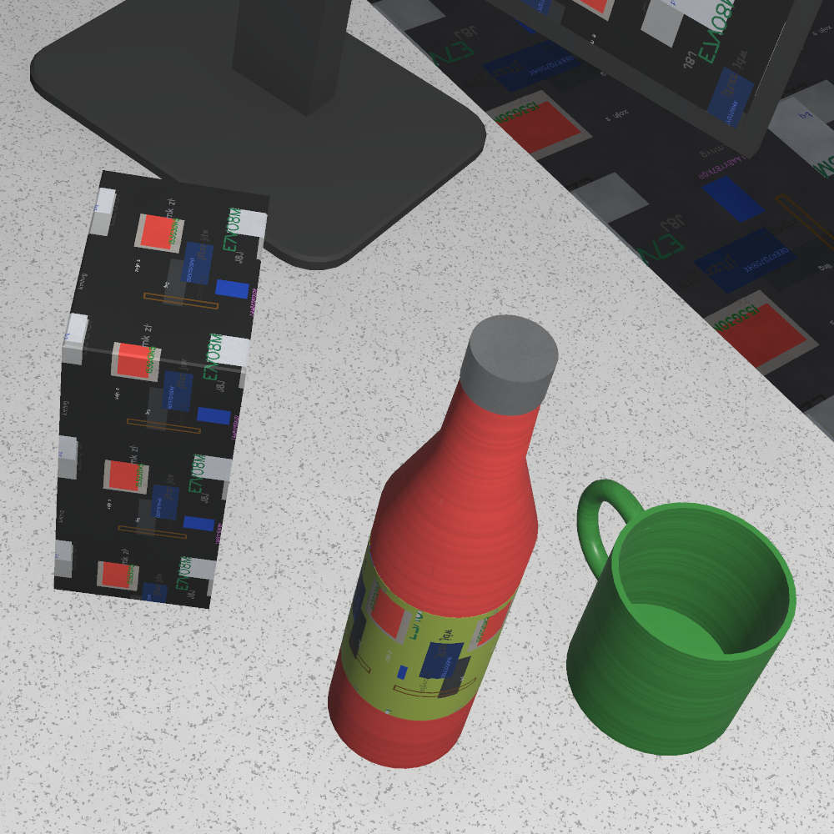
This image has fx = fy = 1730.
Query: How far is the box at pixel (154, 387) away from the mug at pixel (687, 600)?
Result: roughly 0.280 m
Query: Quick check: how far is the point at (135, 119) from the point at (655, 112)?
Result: roughly 1.279 m
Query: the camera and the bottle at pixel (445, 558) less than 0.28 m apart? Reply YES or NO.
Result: NO
